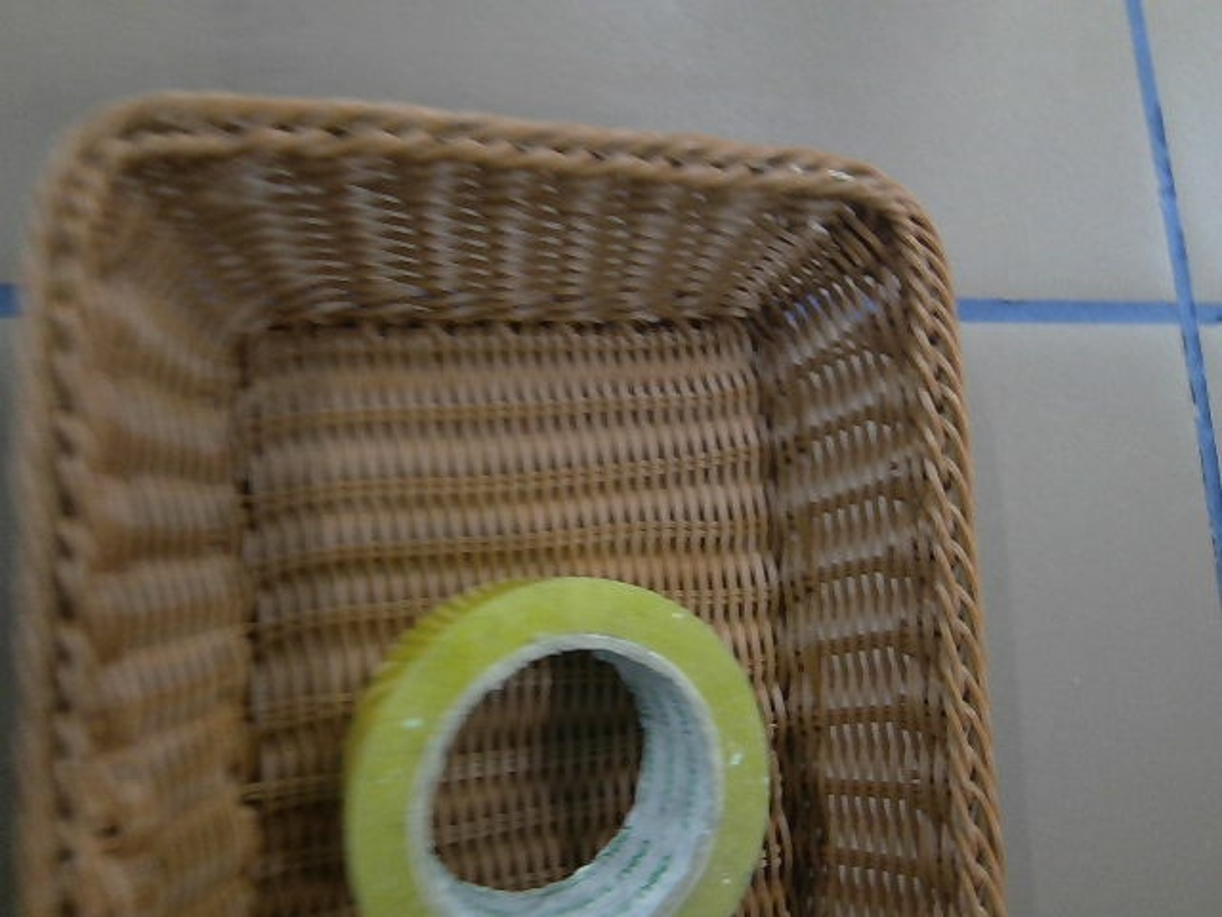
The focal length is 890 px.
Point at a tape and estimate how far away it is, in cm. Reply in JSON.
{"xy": [680, 858], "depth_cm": 25.6}
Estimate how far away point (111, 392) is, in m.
0.207
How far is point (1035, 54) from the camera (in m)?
0.385
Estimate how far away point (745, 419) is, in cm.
30.6
